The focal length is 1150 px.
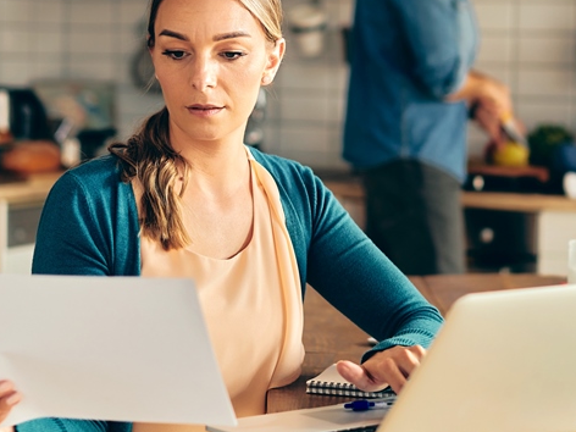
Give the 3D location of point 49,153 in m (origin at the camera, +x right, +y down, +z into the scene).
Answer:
(-0.81, -0.22, 4.01)

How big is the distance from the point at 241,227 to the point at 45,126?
2.97 meters

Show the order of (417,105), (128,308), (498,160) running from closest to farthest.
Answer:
1. (128,308)
2. (417,105)
3. (498,160)

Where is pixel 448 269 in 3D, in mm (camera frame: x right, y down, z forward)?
(444, 147, 3163)

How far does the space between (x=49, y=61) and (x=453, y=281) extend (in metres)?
2.88

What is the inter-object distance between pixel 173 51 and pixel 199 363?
52 cm

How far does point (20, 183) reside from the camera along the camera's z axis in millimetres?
3728

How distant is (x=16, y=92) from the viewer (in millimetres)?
4237

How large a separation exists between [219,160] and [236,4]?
0.65 feet

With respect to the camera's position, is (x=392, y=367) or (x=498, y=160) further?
(x=498, y=160)

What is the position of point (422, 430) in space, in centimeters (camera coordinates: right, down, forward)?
(13, 20, 108)

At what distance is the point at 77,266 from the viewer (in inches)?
51.7

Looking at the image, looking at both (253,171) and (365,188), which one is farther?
(365,188)

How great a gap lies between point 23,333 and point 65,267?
284 mm

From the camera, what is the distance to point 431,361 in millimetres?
1015

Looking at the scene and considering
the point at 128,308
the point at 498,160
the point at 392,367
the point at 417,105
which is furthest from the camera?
the point at 498,160

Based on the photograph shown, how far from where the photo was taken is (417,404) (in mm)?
1046

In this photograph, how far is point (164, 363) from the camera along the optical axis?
3.34 feet

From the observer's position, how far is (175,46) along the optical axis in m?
1.41

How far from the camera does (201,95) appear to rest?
139cm

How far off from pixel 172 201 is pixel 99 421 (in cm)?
27

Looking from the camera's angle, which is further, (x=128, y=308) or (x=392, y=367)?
(x=392, y=367)

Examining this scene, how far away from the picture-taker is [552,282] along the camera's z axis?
2202 millimetres
